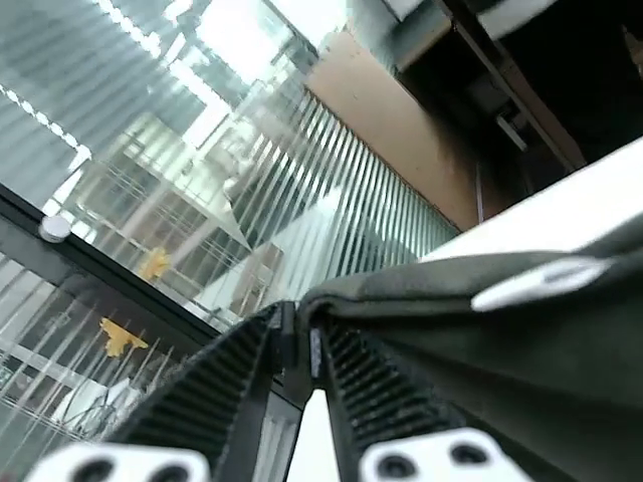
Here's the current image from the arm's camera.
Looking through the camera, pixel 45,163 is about 83 cm away.
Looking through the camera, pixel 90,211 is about 85 cm away.
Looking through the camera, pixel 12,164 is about 79 cm away.
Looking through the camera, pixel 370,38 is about 223 cm away.
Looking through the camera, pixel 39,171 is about 82 cm away.
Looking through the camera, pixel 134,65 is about 111 cm away.
